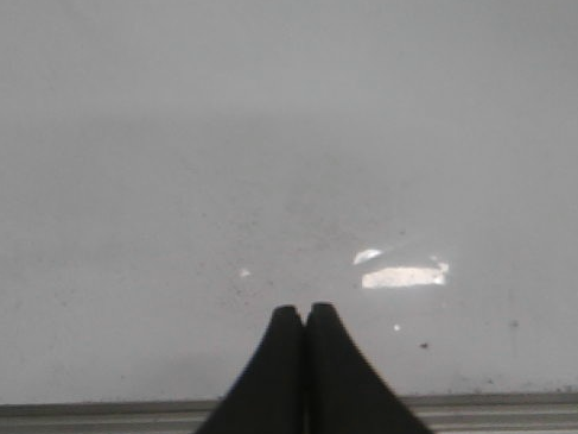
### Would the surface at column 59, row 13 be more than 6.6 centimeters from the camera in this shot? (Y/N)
Y.

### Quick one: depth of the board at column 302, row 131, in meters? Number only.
0.156

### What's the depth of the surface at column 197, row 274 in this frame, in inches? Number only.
6.2

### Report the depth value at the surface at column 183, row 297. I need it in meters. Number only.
0.158

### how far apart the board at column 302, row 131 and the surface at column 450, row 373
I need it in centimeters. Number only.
7.5

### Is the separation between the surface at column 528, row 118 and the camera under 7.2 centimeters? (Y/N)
N.

